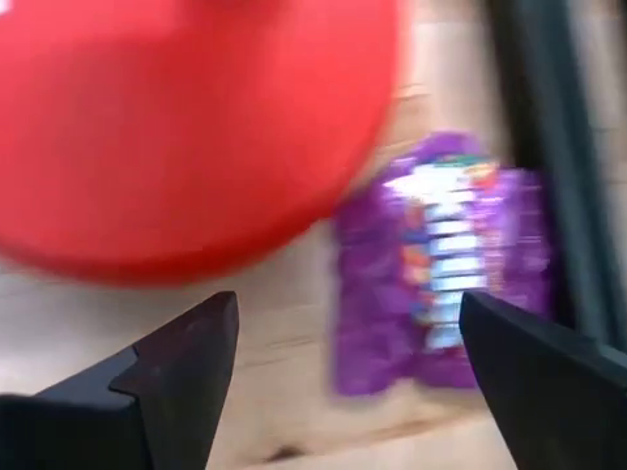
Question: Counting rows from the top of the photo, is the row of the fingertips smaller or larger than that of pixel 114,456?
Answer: smaller

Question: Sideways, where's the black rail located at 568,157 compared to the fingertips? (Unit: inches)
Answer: right by 3.2

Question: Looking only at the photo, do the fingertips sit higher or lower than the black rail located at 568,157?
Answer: lower

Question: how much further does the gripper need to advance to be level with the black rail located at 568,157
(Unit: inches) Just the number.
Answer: 2.2

